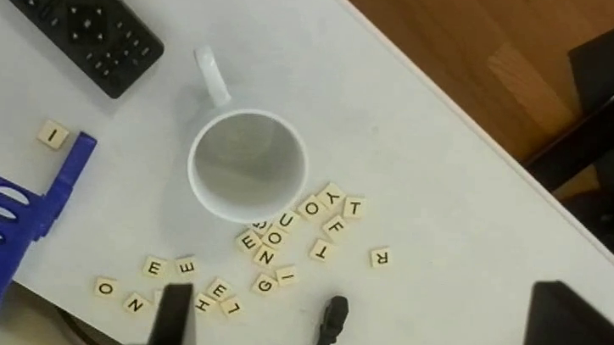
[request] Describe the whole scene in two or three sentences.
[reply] A white table holds a white mug, scattered letter tiles, a black remote control and a blue plastic object at the left edge. Dark gripper fingers show at the bottom of the view, and a small black object lies between them. Beyond the table's edge there is a brown wooden floor and part of something dark.
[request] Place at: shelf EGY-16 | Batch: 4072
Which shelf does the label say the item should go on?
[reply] The item should go on shelf EGY-16.
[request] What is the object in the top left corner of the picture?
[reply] A black remote control
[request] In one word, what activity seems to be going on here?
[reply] Spelling
[request] So how far away from us is the spot at pixel (x=242, y=153) in this picture? Tell me briefly.
[reply] 50.6 cm or so.
[request] So how far away from us is the mug at pixel (x=248, y=160) in this picture? Tell me briefly.
[reply] That's 50.5 cm.
